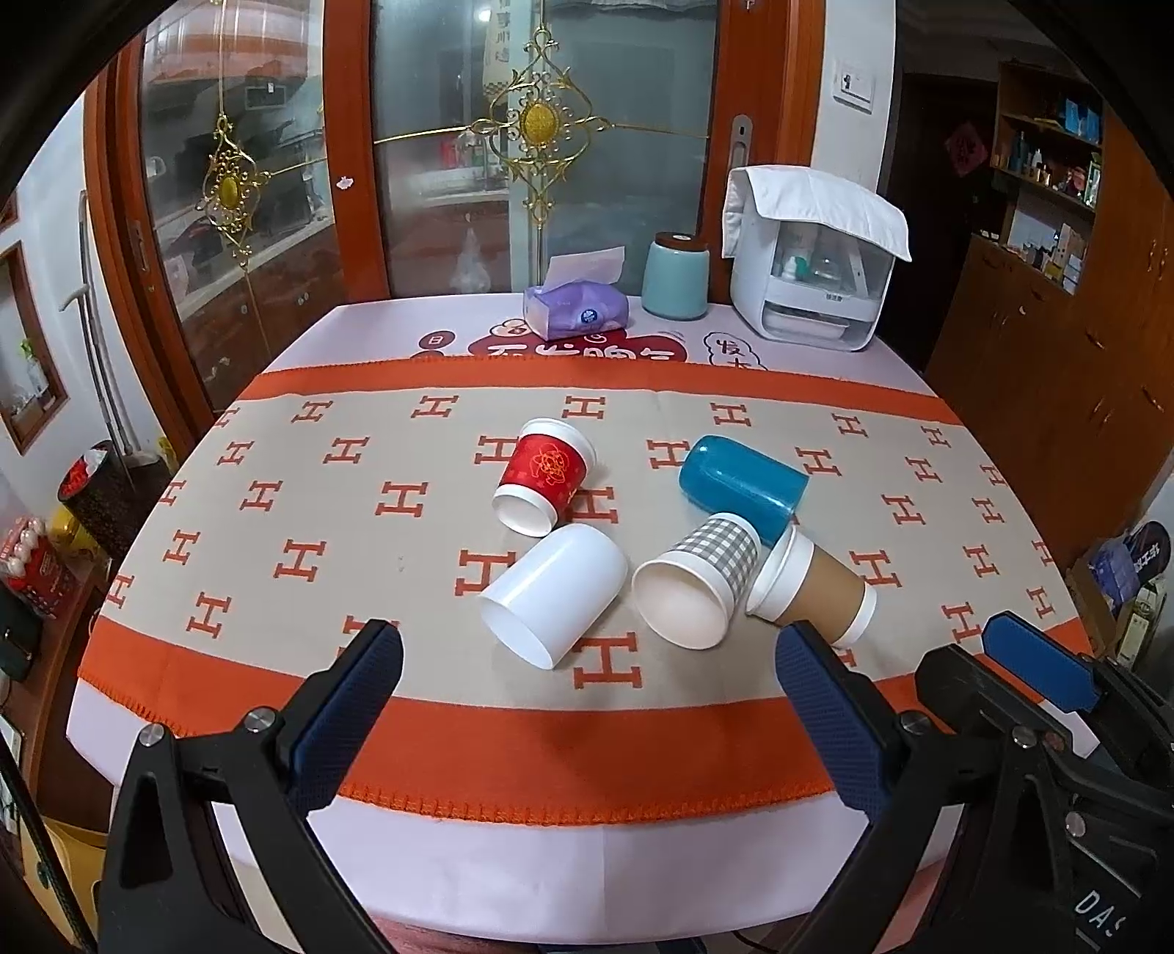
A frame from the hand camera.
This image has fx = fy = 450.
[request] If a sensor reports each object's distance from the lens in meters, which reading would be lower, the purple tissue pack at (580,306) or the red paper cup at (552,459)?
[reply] the red paper cup
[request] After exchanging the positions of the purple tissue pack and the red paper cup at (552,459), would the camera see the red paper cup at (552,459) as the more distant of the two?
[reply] yes
